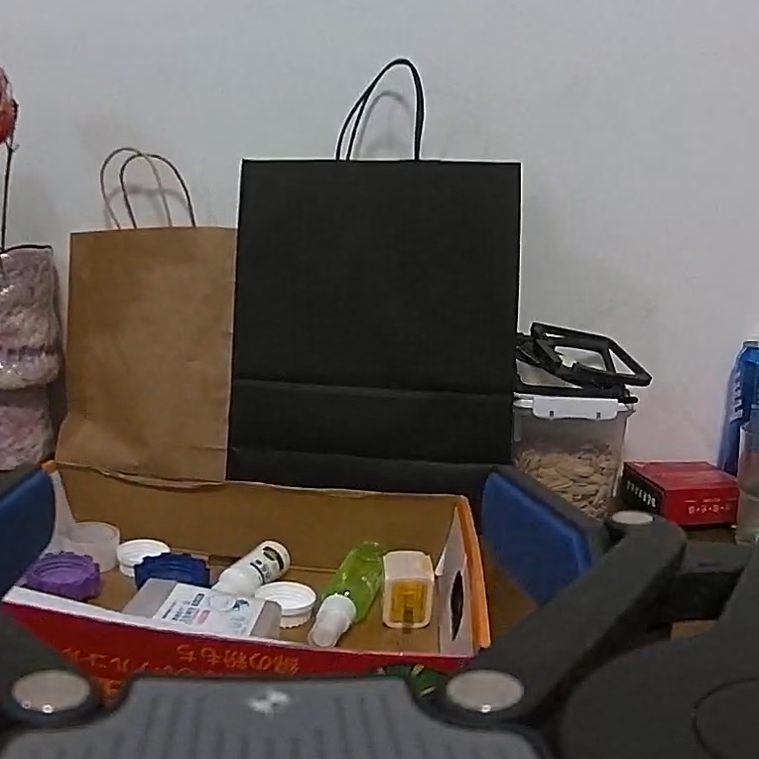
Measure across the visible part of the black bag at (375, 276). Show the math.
Real span: about 24.8 cm
Opposite edges: (237, 270), (517, 283)
Apparent span = sqrt((517 - 237)^2 + (283 - 270)^2) = 280 px
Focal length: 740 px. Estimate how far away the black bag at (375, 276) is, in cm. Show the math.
Depth = focal length * real span / apparent span = 740 * 24.8 / 280 = 65.5 cm
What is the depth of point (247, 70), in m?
0.758
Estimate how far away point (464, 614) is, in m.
0.379
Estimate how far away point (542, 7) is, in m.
0.675
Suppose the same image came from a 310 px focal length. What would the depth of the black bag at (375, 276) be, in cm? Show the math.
Depth = focal length * real span / apparent span = 310 * 24.8 / 280 = 27.5 cm
